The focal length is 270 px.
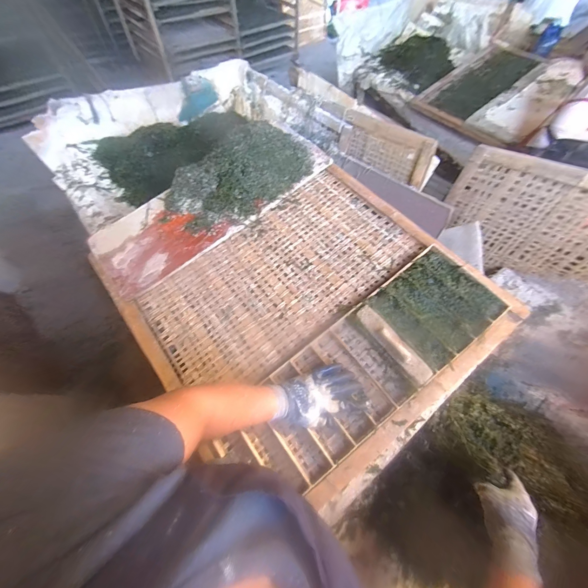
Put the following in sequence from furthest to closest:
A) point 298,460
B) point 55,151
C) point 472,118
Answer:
point 472,118
point 55,151
point 298,460

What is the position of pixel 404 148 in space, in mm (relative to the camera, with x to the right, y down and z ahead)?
(402, -529, 990)

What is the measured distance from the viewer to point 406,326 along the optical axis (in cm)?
65.5

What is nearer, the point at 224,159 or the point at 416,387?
the point at 416,387

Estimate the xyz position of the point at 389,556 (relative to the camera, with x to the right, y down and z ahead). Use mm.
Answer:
(195, 536, 559)

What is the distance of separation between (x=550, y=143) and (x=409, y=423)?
1395 millimetres

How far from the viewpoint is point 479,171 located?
0.871 m

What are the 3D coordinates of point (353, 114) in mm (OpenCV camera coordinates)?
(239, -716, 1090)

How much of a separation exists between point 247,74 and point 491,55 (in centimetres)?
176.8

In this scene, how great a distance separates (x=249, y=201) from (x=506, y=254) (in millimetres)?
885

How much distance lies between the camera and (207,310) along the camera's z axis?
2.495 ft

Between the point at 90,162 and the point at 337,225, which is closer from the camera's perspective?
the point at 337,225

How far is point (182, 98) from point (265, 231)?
1131mm

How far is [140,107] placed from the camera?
4.518ft

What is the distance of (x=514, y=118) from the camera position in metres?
1.493

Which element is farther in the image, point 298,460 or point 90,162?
point 90,162

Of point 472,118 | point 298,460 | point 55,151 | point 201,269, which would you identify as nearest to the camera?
point 298,460

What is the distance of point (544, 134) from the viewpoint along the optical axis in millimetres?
1199

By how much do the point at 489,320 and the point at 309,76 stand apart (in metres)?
1.278

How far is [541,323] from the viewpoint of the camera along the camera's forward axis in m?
0.869

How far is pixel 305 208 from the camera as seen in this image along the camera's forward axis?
34.30 inches

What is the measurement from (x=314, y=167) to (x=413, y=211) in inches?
15.90

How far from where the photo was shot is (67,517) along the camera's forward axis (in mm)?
155
